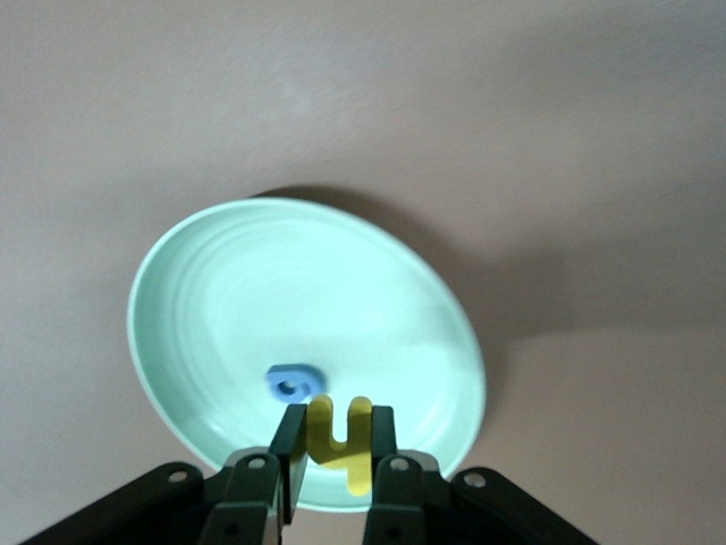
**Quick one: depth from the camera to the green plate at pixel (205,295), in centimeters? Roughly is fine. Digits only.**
25

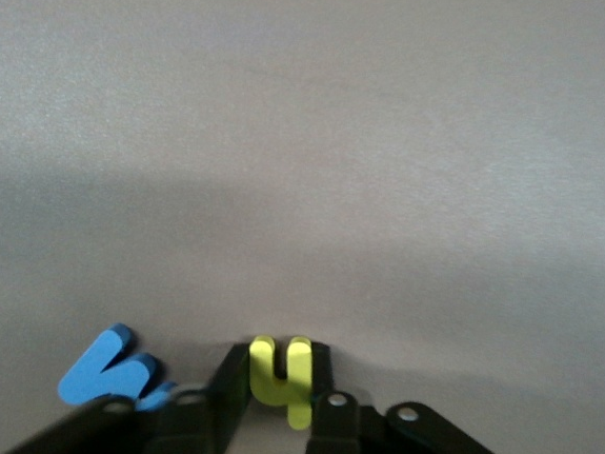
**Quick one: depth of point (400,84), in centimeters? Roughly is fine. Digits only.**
15

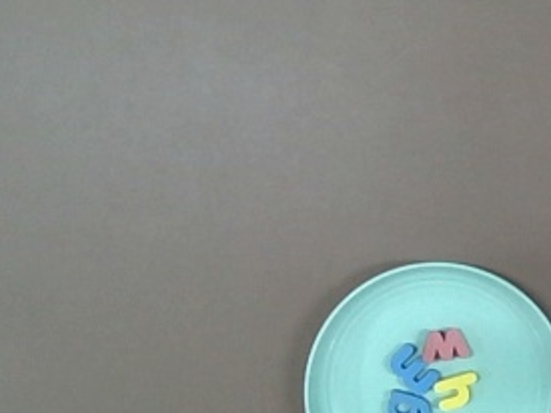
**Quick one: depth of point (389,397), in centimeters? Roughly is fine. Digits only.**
60

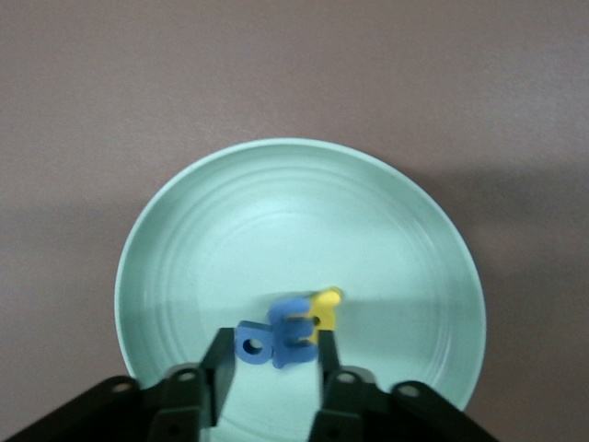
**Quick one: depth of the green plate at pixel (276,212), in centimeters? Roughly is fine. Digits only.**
20

